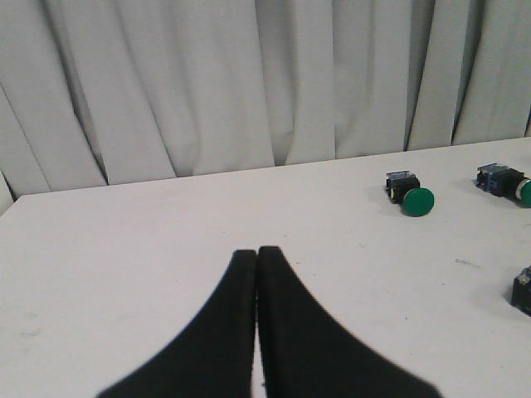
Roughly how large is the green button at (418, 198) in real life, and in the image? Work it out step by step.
True span ≈ 3.5 cm
Endpoints: (418, 188), (418, 215)
Span in pixels = 215 - 188 = 27 px
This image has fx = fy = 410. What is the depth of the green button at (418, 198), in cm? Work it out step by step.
Distance from the camera = focal length · true span / span in pixels = 410 · 3.5 / 27 = 53.1 cm
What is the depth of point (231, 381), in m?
0.061
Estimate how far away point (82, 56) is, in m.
0.563
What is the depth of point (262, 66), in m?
0.607
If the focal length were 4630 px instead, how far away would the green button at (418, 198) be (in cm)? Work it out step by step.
Distance from the camera = focal length · true span / span in pixels = 4630 · 3.5 / 27 = 600.2 cm
